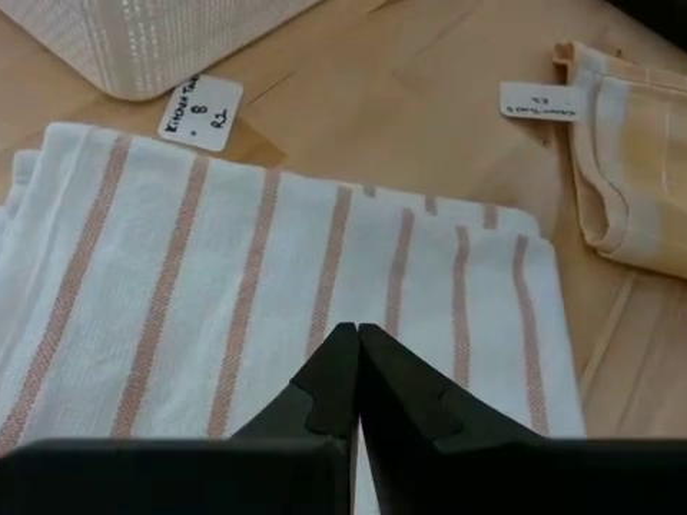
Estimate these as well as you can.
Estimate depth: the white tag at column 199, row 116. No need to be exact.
around 25 cm
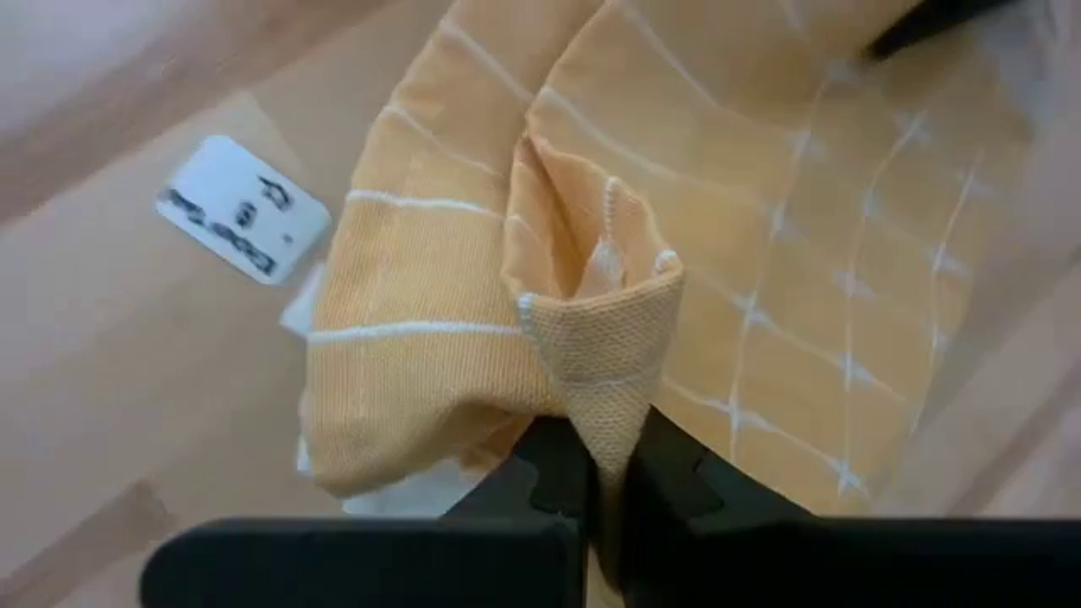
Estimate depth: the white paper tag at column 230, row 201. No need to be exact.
around 19 cm
